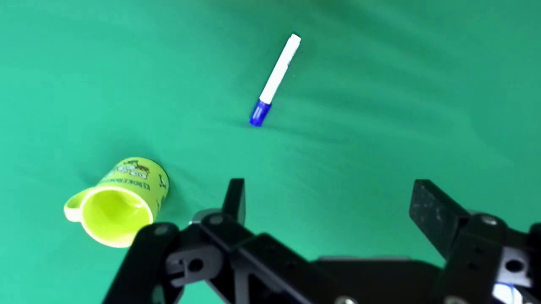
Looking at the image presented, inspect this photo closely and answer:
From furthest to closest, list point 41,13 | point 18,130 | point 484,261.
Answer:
point 18,130, point 41,13, point 484,261

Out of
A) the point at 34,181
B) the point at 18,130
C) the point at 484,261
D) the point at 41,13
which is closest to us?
the point at 484,261

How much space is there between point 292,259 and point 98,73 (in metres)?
0.419

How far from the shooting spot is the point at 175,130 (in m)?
0.443

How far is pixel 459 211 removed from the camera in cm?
12.6

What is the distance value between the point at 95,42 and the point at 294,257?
41.9cm

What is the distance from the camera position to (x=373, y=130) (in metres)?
0.467

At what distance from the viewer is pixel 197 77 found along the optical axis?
41.8 centimetres

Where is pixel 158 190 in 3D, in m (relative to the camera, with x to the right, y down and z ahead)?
(-0.156, 0.050, 0.425)

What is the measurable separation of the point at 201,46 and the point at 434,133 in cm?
36.6

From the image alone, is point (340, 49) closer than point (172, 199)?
Yes

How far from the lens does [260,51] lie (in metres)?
0.413

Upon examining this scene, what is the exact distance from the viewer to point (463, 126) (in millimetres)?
477

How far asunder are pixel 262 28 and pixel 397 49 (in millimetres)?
188

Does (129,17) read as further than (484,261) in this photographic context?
Yes

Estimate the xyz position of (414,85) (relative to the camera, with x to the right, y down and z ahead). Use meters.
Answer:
(0.206, -0.098, 0.447)

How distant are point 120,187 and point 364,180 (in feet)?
1.159

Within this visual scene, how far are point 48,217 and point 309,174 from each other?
16.14 inches

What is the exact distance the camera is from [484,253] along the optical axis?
0.293 ft

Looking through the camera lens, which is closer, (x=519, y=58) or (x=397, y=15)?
(x=397, y=15)

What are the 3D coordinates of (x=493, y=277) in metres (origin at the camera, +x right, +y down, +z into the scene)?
(0.058, 0.032, 0.081)

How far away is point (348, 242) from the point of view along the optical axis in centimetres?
54.3

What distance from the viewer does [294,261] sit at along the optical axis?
0.087 metres
